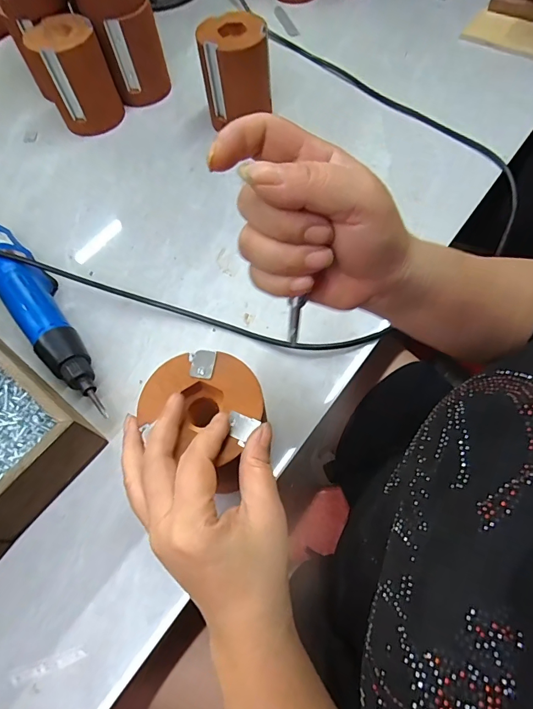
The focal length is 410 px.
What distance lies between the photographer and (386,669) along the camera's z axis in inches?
7.13

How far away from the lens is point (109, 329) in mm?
401

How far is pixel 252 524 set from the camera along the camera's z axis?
21.0 centimetres

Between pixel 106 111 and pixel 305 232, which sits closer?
pixel 305 232

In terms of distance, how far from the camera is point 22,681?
27.8 centimetres

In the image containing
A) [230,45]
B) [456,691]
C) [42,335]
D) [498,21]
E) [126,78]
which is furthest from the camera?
[498,21]

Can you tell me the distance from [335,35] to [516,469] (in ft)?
2.178

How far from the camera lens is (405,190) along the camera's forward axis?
46.2 cm

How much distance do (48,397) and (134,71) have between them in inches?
17.72

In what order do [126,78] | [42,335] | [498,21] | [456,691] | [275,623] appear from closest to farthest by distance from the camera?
[456,691] < [275,623] < [42,335] < [126,78] < [498,21]

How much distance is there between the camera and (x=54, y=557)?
318mm

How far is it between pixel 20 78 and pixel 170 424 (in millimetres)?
634

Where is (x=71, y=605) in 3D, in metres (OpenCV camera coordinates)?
(-0.146, 0.188, 0.302)

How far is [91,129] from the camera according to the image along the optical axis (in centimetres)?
53.4

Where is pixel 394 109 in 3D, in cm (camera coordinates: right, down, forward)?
(16.4, -31.4, 52.0)

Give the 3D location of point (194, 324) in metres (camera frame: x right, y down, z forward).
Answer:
(-0.070, -0.029, 0.395)

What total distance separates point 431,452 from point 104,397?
0.279 m

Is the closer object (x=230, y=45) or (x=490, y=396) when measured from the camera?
(x=490, y=396)

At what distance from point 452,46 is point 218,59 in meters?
0.378

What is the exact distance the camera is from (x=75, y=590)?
30.8cm

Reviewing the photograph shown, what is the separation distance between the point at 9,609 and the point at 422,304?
0.363 meters

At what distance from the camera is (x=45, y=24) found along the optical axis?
47.2 cm

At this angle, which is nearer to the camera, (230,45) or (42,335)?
(42,335)
